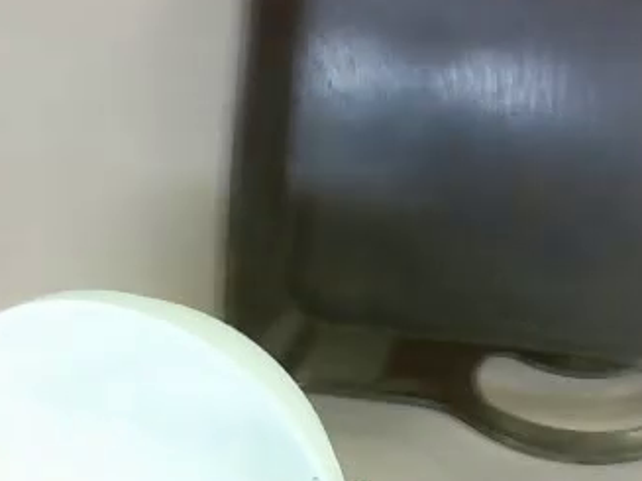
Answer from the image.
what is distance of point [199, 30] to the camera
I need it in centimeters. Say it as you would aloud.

twenty-six centimetres

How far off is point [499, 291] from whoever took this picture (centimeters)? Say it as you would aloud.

twenty-seven centimetres

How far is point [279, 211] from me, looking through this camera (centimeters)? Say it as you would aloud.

twenty-seven centimetres

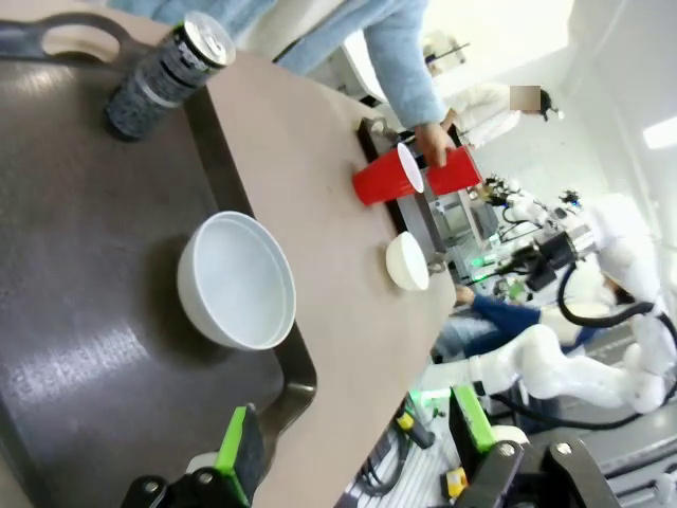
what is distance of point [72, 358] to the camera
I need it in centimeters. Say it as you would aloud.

nineteen centimetres

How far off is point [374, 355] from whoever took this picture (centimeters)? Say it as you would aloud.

fifty-six centimetres

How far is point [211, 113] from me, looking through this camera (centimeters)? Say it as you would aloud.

thirty-six centimetres

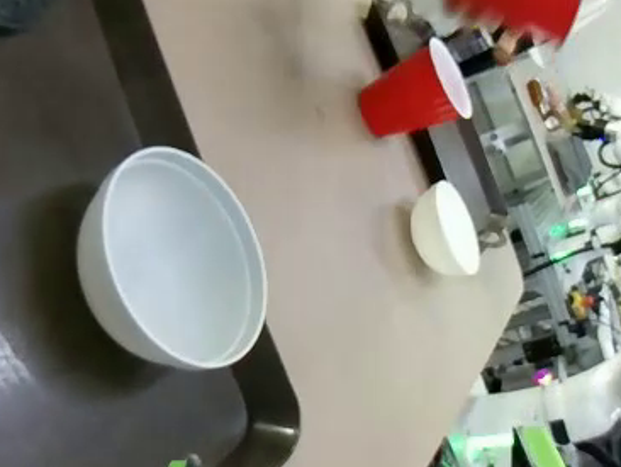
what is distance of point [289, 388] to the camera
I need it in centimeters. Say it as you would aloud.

thirty-eight centimetres

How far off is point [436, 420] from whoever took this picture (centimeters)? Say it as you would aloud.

sixty-one centimetres

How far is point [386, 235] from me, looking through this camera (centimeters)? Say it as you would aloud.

sixty-four centimetres

